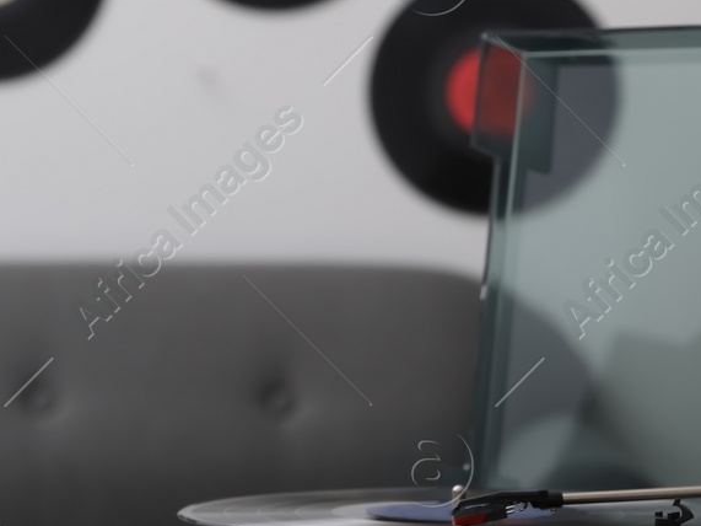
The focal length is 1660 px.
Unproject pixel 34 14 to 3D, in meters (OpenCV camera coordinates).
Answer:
(-0.50, -0.40, 2.59)

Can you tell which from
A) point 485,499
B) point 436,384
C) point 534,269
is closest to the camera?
point 485,499

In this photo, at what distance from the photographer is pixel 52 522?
7.32 feet

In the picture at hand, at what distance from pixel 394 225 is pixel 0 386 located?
0.69m

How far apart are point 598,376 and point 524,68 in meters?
0.24

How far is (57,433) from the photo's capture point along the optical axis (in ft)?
7.44

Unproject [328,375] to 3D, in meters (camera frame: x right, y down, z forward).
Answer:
(-0.03, 0.16, 2.34)

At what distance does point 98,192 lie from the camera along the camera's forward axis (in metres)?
2.59

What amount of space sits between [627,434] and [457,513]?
0.42 m

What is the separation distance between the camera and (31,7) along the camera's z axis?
8.50 feet

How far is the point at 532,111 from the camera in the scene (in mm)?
1263

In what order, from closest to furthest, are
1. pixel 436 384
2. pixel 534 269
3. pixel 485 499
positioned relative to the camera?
pixel 485 499 → pixel 534 269 → pixel 436 384

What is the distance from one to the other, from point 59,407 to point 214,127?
1.81 ft

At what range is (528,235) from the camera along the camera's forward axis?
1244 mm

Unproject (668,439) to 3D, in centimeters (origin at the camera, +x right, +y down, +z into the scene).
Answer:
(24, 13, 129)

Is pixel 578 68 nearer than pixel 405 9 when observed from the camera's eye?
Yes

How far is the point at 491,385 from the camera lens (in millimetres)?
1243

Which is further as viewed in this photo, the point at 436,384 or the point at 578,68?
the point at 436,384

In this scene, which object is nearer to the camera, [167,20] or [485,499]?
[485,499]

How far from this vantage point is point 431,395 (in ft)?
7.63

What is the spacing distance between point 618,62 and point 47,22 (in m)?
1.52

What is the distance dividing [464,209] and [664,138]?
4.49 ft

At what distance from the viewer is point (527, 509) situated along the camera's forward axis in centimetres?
98
